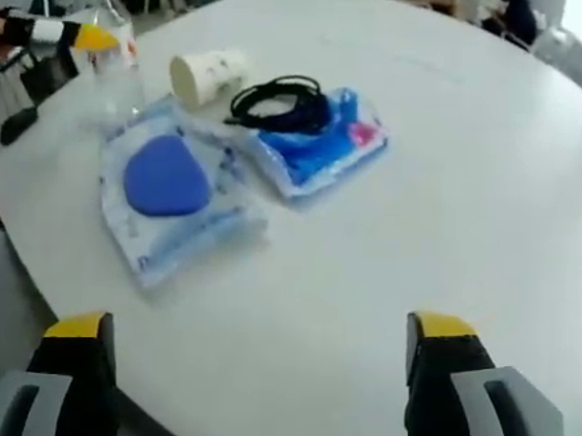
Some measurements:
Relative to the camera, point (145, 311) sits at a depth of 0.17 m.
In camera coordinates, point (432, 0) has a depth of 1.48 m.
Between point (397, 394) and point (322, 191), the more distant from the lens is point (322, 191).
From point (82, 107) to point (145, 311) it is 0.38 m.
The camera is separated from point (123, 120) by 0.27 m.
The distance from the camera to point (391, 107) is 0.31 m.
